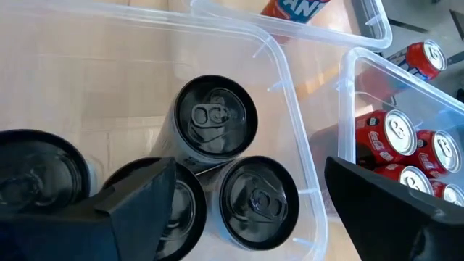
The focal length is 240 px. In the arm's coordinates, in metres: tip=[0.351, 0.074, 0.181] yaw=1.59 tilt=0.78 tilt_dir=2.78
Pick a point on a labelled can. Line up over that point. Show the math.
Labelled can: at (210, 125)
Where the gripper would land: (229, 180)
Error right in the image ≈ -0.013 m
Error up in the image ≈ 0.031 m
Image right, in the arm's axes = (cos(yaw), sin(yaw)) = (cos(1.59), sin(1.59)) = (-0.019, 1.000)
Image up, in the arm's axes = (-sin(yaw), cos(yaw)) = (-1.000, -0.019)
Move = error right * image right + error up * image up = -0.013 * (-0.019, 1.000) + 0.031 * (-1.000, -0.019) = (-0.031, -0.014) m
Target = tip + move = (0.351, 0.074) + (-0.031, -0.014) = (0.320, 0.060) m
Length of the move = sqrt((-0.031)^2 + (-0.014)^2) = 0.034 m
Lined up to begin with (within 0.02 m)? 0.034 >= 0.02, so no
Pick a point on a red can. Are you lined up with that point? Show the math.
Red can: at (386, 133)
Where the gripper would land: (229, 180)
Error right in the image ≈ 0.201 m
Error up in the image ≈ 0.066 m
Image right, in the arm's axes = (cos(yaw), sin(yaw)) = (cos(1.59), sin(1.59)) = (-0.019, 1.000)
Image up, in the arm's axes = (-sin(yaw), cos(yaw)) = (-1.000, -0.019)
Move = error right * image right + error up * image up = 0.201 * (-0.019, 1.000) + 0.066 * (-1.000, -0.019) = (-0.070, 0.200) m
Target = tip + move = (0.351, 0.074) + (-0.070, 0.200) = (0.281, 0.274) m
Length of the move = sqrt((-0.070)^2 + 0.200^2) = 0.212 m
Lined up (within 0.02 m)? 0.212 >= 0.02, so no
